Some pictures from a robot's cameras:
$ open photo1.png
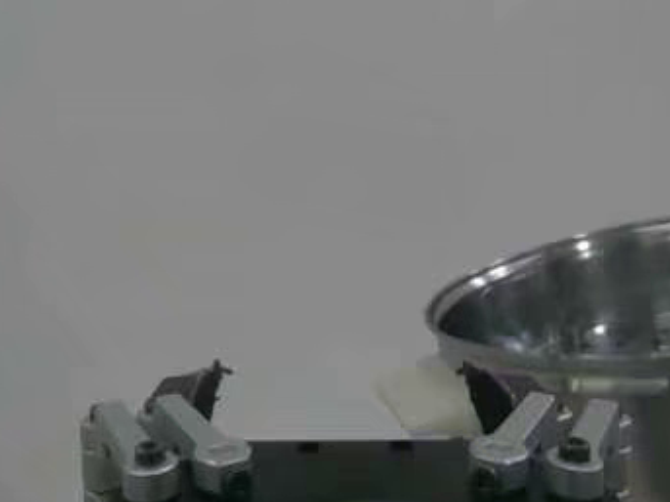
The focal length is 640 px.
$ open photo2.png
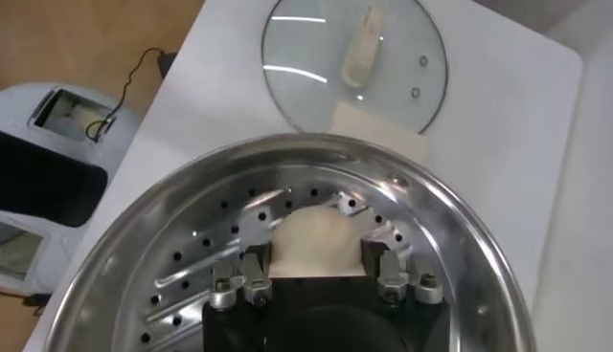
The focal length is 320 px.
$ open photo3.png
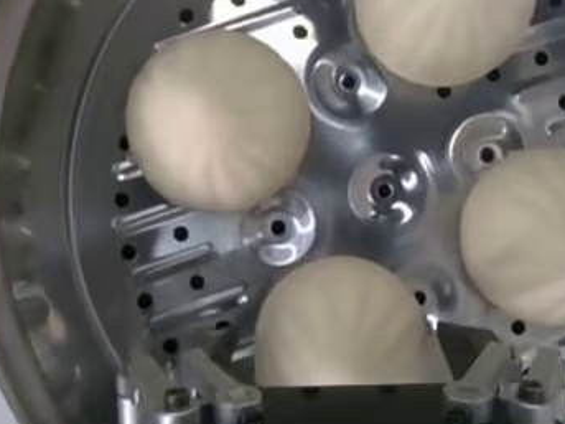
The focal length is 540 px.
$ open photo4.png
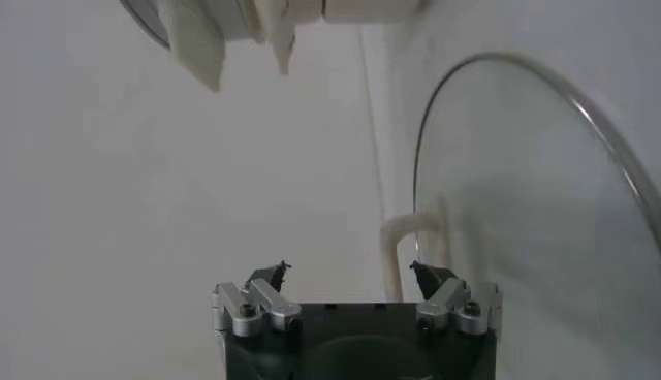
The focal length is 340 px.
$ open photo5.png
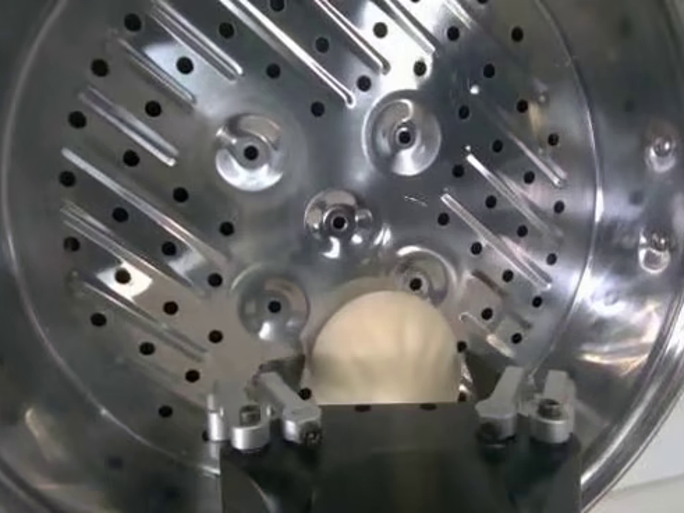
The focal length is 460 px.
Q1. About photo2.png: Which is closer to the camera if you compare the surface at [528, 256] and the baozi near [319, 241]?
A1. baozi near [319, 241]

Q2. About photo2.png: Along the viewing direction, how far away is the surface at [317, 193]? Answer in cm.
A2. 27.9

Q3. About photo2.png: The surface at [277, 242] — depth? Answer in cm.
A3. 22.9

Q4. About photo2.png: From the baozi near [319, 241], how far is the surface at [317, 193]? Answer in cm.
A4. 6.4

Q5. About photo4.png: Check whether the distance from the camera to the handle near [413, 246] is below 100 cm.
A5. Yes

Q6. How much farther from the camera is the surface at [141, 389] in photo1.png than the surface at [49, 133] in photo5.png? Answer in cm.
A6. 46.6

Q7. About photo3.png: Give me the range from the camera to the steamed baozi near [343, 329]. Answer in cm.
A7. 22.9

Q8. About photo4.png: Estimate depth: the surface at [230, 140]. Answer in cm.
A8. 56.1

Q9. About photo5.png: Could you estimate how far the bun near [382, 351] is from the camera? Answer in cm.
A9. 22.8

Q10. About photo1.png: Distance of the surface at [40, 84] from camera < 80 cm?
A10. Yes

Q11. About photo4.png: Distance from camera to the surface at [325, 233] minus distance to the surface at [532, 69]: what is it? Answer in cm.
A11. 40.5

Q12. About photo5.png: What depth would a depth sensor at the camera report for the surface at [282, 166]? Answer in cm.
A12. 21.6

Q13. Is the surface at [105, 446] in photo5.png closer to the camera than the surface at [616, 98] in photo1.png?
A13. Yes

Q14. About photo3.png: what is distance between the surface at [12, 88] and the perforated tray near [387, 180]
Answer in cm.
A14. 15.3

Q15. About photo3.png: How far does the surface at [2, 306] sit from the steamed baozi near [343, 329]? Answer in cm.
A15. 12.7

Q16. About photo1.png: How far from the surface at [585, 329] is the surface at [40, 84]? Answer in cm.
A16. 53.0

